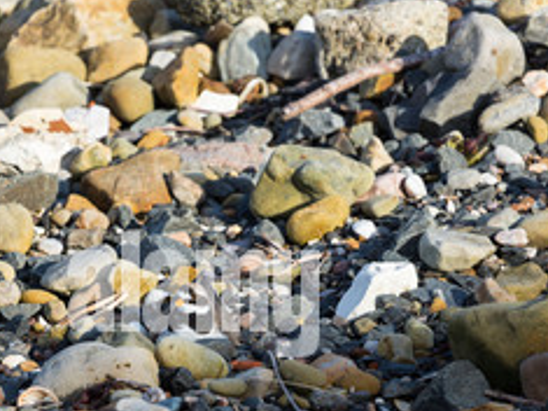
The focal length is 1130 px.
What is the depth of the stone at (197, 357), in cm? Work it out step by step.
Opposite edges: (155, 345), (229, 373)
Real size ≈ 26.7 cm
Size in pixels = √((229 − 155)² + (373 − 345)²) = 79 px
Distance from the camera = focal length × real size / size in pixels = 1130 × 26.7 / 79 = 381.9 cm
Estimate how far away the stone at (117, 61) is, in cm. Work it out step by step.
Opposite edges: (87, 70), (147, 44)
Real size ≈ 37.0 cm
Size in pixels = √((147 − 87)² + (70 − 44)²) = 65 px
Distance from the camera = focal length × real size / size in pixels = 1130 × 37.0 / 65 = 643.2 cm
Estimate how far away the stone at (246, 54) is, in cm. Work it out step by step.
Opposite edges: (245, 19), (245, 81)
Real size ≈ 34.3 cm
Size in pixels = 81 − 19 = 62 px
Distance from the camera = focal length × real size / size in pixels = 1130 × 34.3 / 62 = 625.1 cm
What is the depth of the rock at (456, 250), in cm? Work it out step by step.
Opposite edges: (418, 242), (493, 254)
Real size ≈ 29.9 cm
Size in pixels = √((493 − 418)² + (254 − 242)²) = 76 px
Distance from the camera = focal length × real size / size in pixels = 1130 × 29.9 / 76 = 444.6 cm
